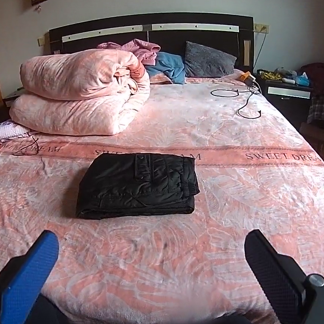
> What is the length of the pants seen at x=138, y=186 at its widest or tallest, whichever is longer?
Around 33.9cm
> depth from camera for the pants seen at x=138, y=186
Around 60.5cm
